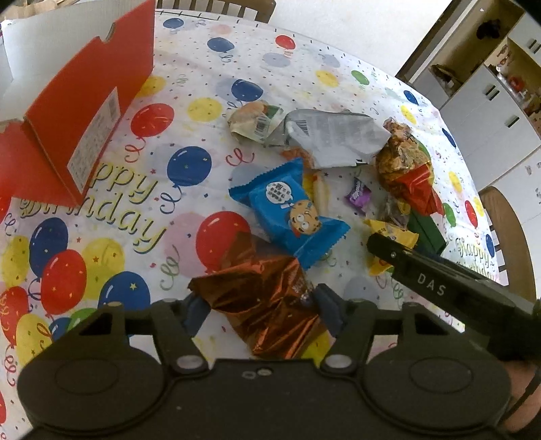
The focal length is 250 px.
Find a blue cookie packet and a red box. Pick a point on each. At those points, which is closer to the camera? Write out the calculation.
Blue cookie packet: pixel (277, 196), depth ≈ 18.4 cm
Red box: pixel (96, 58), depth ≈ 12.2 cm
Depths: 12.2 < 18.4
Closer to the camera: red box
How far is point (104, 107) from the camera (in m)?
0.166
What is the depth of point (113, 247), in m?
0.165
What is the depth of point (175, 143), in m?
0.214
